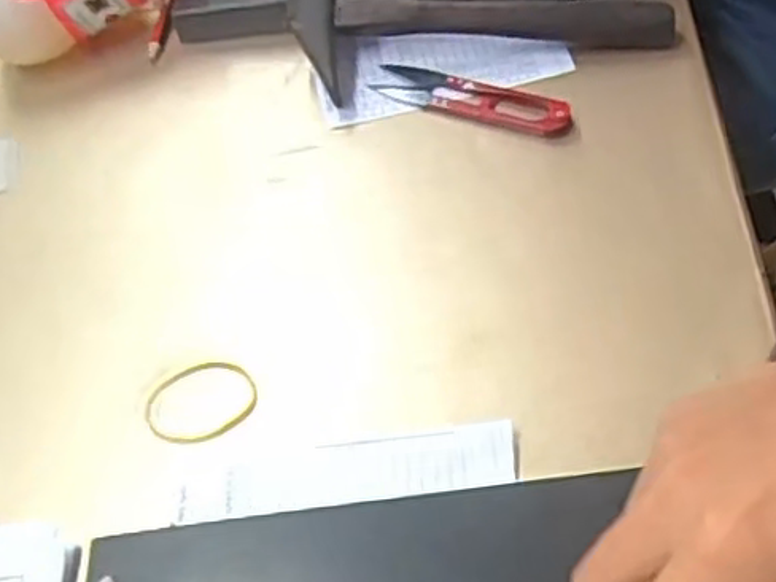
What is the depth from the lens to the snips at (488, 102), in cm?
53.4
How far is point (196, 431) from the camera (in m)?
0.43
